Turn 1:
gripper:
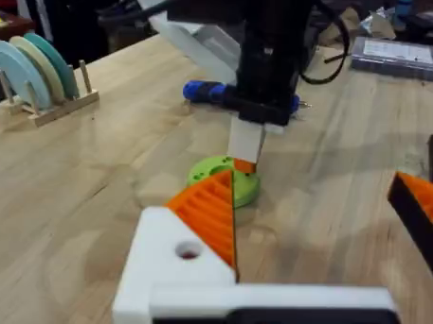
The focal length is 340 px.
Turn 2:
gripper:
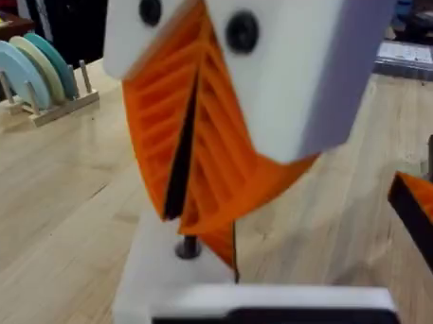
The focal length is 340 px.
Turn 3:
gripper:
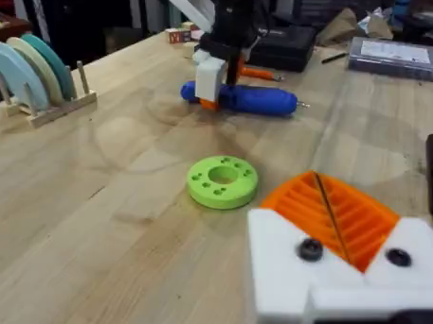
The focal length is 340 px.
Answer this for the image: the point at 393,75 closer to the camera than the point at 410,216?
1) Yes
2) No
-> 2) No
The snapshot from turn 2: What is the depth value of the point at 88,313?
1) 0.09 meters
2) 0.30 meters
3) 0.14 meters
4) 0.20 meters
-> 2) 0.30 meters
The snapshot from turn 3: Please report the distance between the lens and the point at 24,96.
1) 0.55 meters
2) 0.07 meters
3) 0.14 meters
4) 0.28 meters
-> 1) 0.55 meters
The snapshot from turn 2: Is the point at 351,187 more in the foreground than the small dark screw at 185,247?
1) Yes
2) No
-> 2) No
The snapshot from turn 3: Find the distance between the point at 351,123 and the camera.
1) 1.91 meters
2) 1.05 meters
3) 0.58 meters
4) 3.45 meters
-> 3) 0.58 meters
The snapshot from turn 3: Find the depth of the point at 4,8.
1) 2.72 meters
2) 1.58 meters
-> 1) 2.72 meters
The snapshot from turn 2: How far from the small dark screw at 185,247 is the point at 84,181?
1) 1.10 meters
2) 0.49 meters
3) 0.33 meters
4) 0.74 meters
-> 3) 0.33 meters
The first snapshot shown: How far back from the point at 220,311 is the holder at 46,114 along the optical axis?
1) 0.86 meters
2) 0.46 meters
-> 2) 0.46 meters
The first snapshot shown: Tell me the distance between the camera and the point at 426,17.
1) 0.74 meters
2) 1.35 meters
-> 2) 1.35 meters
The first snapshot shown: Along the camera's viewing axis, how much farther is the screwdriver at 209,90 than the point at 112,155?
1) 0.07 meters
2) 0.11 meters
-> 2) 0.11 meters
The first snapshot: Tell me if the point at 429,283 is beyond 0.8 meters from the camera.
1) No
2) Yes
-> 1) No
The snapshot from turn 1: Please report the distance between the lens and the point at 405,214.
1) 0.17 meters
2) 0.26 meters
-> 1) 0.17 meters
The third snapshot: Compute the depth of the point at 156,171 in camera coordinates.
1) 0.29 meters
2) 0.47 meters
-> 2) 0.47 meters
